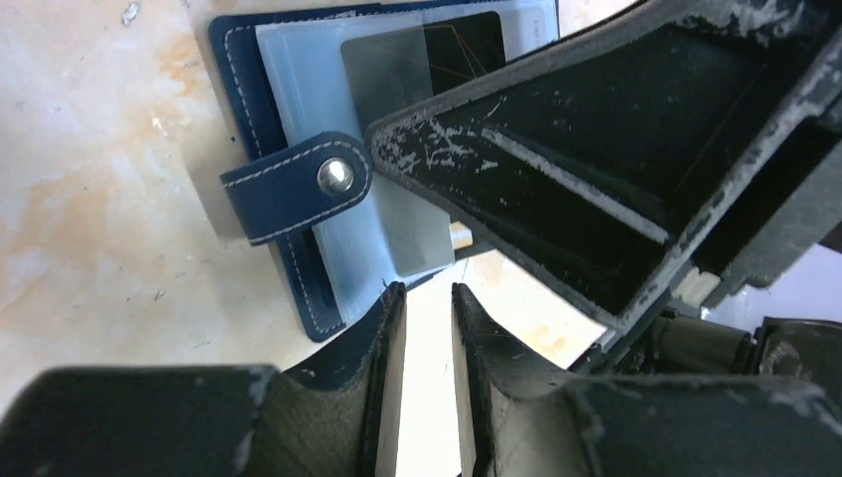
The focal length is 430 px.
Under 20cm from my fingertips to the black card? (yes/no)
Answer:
Yes.
